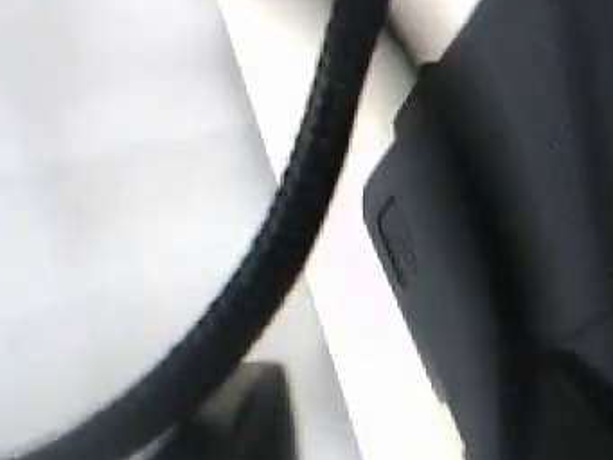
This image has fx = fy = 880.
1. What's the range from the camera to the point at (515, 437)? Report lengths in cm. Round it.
Its depth is about 17 cm.
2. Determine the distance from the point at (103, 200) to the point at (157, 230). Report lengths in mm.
Around 32 mm, point to point.
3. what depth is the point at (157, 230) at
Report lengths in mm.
Close to 486 mm.
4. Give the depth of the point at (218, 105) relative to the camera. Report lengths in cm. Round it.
About 51 cm.
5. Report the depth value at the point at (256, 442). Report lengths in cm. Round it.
10 cm from the camera.
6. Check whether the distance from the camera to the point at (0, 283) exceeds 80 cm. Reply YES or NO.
NO.
